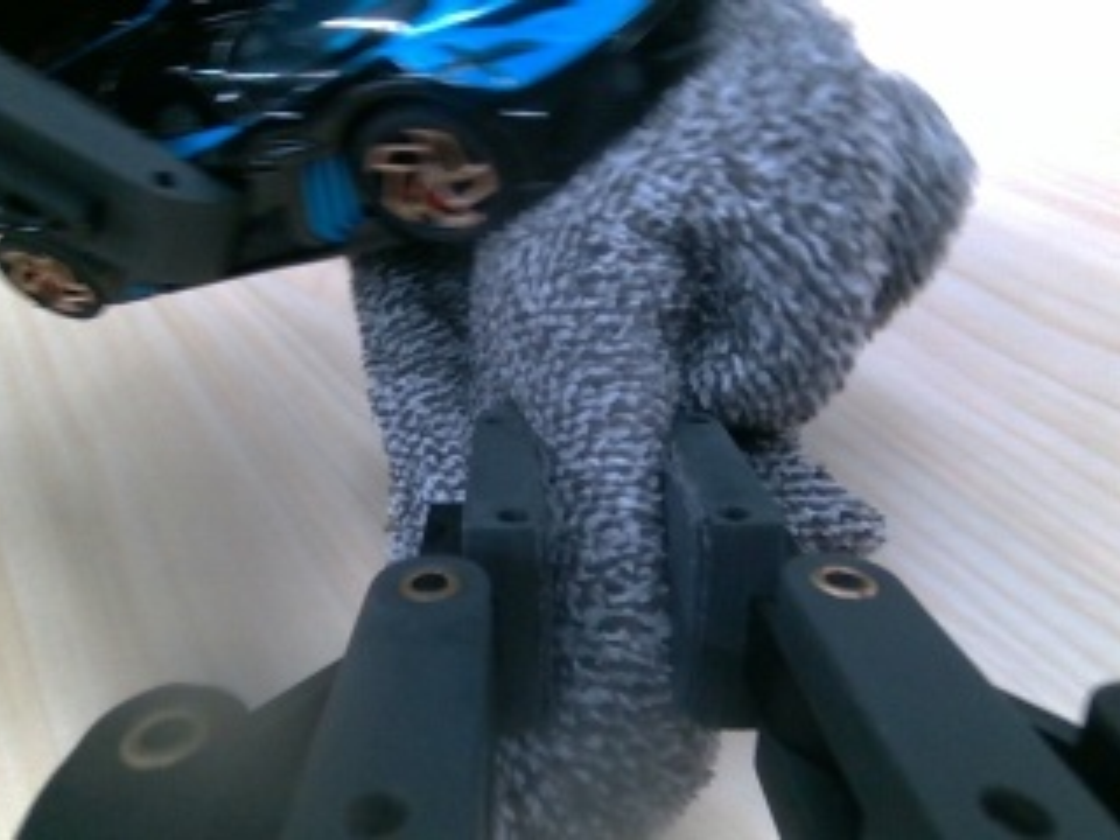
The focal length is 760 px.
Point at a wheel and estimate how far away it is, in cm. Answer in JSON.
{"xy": [435, 169], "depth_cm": 10.5}
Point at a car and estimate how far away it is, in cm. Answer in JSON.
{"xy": [386, 117], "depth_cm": 9.9}
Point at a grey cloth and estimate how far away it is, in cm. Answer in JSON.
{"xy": [691, 288], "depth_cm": 9.0}
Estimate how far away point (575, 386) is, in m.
0.089
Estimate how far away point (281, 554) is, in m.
0.213
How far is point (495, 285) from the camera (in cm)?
9.8
